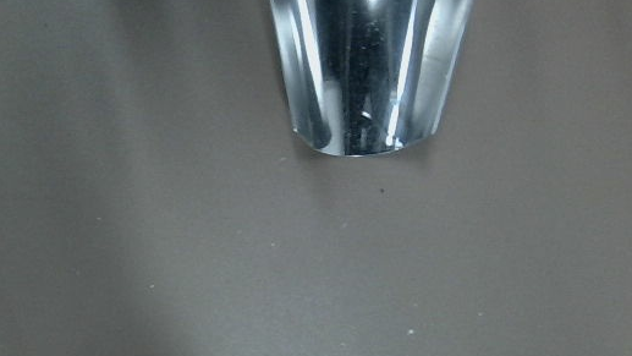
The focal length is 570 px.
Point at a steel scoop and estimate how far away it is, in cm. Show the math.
Pixel: (369, 43)
Opposite edges: (276, 45), (461, 45)
Apparent size = 461 - 276 = 185 px
True size: about 8.6 cm
Distance from the camera = focal length * true size / apparent size = 570 * 8.6 / 185 = 26.5 cm
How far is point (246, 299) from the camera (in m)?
0.30
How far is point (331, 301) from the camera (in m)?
0.31
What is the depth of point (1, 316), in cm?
29.4
